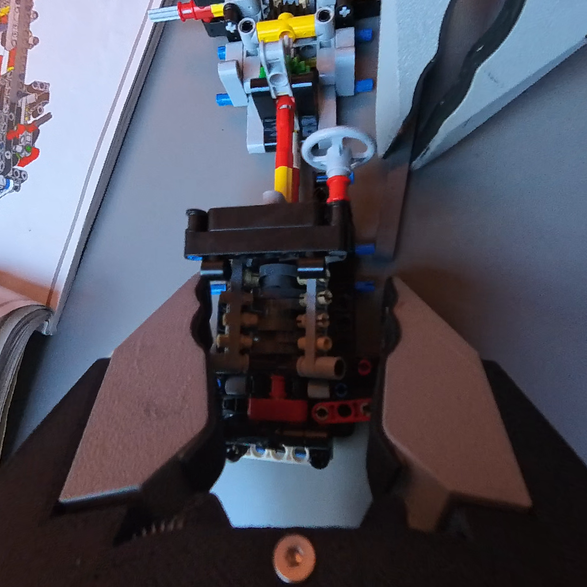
Comparing the spot at [481, 401] with the spot at [342, 202], the object at greater depth is the spot at [342, 202].
The spot at [237, 34] sits 16 cm from the camera.
The photo places the spot at [22, 199] at a depth of 19 cm.
In the comparison between the spot at [104, 133] and the spot at [381, 290], the closer to the camera is the spot at [381, 290].
In this image, the depth of the spot at [165, 405] is roughly 8 cm.
The spot at [342, 202] and the spot at [381, 290] are 5 cm apart.
